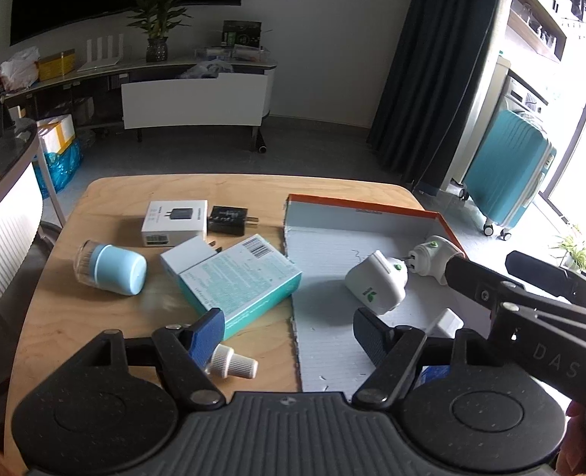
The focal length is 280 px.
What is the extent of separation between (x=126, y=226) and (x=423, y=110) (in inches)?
49.31

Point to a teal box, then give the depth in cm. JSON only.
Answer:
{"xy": [240, 283], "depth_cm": 23.5}

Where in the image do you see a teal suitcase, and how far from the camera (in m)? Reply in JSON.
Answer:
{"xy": [510, 171], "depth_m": 0.966}

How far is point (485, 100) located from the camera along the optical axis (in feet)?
3.697

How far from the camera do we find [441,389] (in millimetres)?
56

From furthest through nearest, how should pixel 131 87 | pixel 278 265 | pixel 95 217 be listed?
pixel 131 87
pixel 95 217
pixel 278 265

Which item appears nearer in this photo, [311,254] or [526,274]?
[526,274]

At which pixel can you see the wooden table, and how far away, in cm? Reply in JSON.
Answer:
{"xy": [101, 300], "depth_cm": 22.3}

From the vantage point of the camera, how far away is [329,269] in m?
0.302

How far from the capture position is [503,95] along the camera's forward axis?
1052mm

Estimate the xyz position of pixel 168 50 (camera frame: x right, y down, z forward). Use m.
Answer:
(-0.597, -0.918, 1.051)

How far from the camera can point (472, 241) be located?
42.38 inches

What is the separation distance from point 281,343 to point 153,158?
1145 mm

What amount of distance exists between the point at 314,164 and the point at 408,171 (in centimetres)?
44.3

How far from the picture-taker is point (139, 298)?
0.768 ft

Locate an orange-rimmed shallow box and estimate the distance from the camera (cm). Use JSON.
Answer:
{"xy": [366, 209], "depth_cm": 33.8}

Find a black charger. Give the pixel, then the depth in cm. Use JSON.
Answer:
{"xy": [228, 220], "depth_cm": 30.9}

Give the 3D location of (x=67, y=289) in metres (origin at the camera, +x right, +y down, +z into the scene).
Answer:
(-0.233, 0.051, 0.219)

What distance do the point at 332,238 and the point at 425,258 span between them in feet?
0.373

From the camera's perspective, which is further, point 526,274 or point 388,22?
point 388,22

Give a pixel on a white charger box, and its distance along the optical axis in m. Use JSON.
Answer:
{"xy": [176, 221], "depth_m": 0.285}

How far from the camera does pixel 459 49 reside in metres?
0.814

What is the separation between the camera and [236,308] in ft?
0.709
